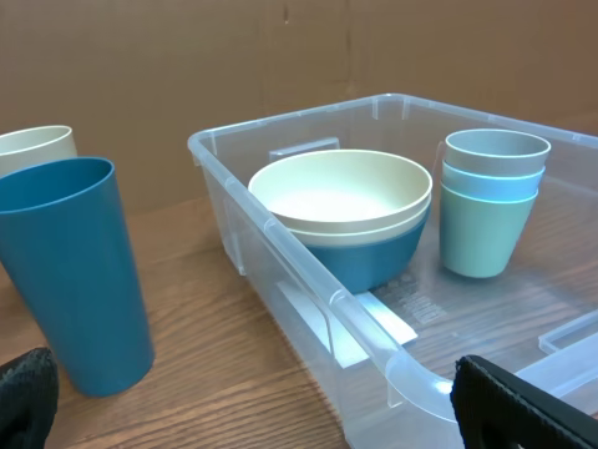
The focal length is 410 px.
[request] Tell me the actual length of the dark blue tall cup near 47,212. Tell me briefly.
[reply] About 17.9 cm, I think.
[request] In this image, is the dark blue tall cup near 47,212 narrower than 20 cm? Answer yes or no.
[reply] Yes
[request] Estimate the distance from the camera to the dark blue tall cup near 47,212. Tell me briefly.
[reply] 23.0 cm or so.
